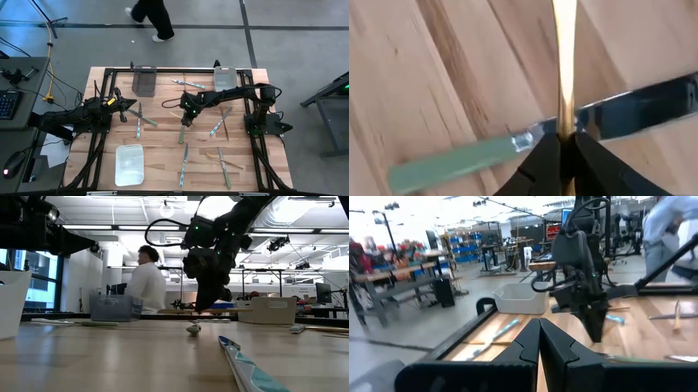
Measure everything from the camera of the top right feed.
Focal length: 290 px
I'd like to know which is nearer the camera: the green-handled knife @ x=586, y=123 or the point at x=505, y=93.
The green-handled knife @ x=586, y=123
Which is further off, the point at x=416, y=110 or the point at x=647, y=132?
The point at x=416, y=110
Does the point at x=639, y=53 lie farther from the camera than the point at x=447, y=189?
No
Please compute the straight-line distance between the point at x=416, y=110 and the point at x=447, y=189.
5.4 cm
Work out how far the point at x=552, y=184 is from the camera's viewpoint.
6.7 cm
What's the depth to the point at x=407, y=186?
18.8 cm
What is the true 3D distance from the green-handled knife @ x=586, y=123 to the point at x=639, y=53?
4.1 cm
